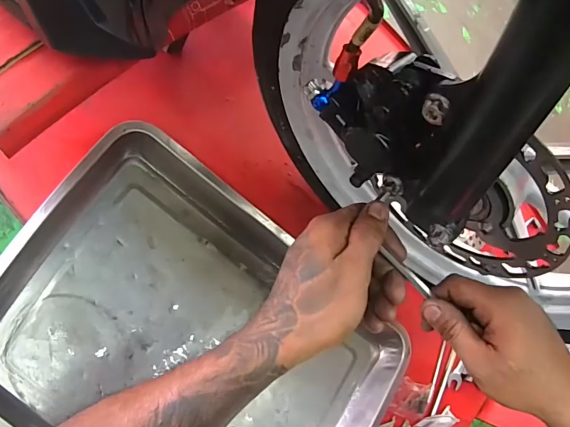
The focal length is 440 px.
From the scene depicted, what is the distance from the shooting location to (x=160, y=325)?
0.440 metres

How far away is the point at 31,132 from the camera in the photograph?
0.981 ft

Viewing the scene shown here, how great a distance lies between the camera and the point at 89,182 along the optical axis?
0.425 metres

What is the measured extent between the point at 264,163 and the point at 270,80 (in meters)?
0.162

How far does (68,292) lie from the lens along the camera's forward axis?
0.405 m

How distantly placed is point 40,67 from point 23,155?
18.4 centimetres

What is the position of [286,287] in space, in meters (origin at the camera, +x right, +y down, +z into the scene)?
(0.001, 0.047, 0.276)

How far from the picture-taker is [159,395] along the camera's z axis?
9.59 inches

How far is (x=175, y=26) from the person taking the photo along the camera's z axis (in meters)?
0.350

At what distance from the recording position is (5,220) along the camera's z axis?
52.5cm

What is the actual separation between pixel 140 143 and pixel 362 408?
40.8 centimetres

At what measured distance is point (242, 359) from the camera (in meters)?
0.255

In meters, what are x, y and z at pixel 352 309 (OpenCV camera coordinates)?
(0.043, 0.061, 0.270)

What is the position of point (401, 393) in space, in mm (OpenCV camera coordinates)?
(156, 240, 532)

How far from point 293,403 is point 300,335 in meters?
0.264

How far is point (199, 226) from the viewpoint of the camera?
1.598 ft
